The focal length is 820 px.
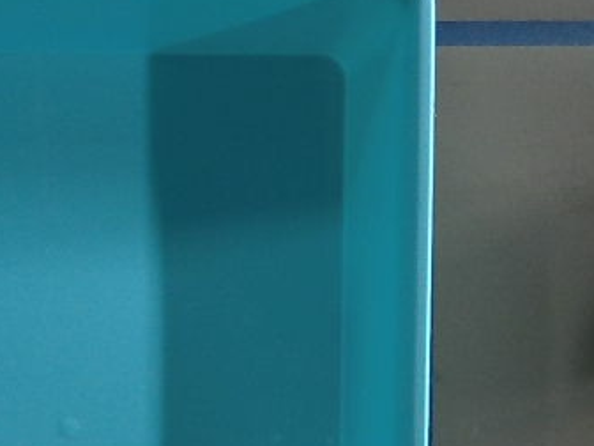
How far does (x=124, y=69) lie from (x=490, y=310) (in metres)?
0.177

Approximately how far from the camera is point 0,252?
1.055 ft

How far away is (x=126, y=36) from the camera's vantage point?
0.303m

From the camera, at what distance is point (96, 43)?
311 millimetres

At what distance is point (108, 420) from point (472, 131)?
18.7 centimetres

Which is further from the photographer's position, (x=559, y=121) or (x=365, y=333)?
(x=559, y=121)

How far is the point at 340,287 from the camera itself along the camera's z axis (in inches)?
13.11

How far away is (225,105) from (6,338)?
0.421 feet

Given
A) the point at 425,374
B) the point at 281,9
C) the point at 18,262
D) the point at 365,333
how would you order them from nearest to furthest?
the point at 425,374 → the point at 281,9 → the point at 365,333 → the point at 18,262

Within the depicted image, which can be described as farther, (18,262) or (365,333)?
(18,262)

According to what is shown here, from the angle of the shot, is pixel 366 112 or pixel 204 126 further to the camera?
pixel 204 126

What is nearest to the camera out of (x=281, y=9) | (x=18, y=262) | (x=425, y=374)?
(x=425, y=374)

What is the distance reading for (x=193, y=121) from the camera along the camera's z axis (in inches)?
12.86

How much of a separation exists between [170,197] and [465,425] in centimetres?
15.2

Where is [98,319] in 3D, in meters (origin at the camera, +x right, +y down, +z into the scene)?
(-0.080, 0.039, 0.325)

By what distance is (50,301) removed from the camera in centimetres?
32.4

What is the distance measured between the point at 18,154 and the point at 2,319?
6.6 centimetres

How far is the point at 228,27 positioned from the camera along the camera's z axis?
0.958 feet

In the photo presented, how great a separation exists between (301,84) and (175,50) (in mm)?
51

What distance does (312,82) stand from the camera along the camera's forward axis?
1.083ft

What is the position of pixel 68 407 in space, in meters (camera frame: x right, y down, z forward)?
(-0.092, 0.074, 0.325)

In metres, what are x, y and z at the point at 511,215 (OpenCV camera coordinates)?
(0.087, -0.003, 0.340)

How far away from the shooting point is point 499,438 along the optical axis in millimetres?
342
